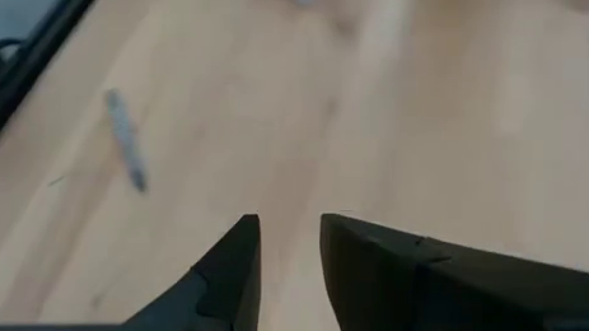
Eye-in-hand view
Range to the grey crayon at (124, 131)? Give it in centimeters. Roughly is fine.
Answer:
About 33 cm.
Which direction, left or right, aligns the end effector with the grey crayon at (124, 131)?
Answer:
Left.
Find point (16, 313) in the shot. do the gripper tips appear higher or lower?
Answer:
Higher.
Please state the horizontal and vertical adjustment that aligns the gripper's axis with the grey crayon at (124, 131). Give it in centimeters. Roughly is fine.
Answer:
12 cm to the left, then 4 cm down.
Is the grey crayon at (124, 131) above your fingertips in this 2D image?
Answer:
Yes.
